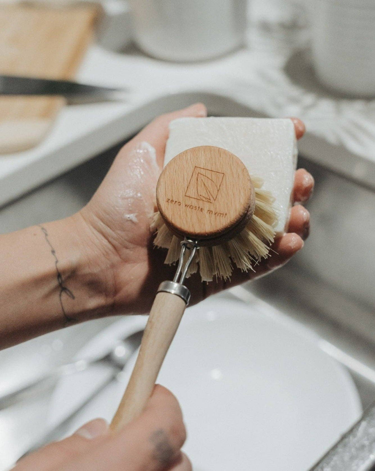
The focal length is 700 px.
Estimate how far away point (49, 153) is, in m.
0.61
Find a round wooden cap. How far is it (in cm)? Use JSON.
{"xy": [205, 194], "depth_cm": 41.7}
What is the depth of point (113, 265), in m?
0.51
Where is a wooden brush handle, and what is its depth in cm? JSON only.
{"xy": [150, 357], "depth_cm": 37.5}
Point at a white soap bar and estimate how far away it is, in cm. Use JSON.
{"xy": [249, 147], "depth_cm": 47.9}
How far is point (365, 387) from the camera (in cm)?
62.7
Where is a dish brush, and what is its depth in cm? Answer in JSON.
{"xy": [200, 242], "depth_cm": 41.4}
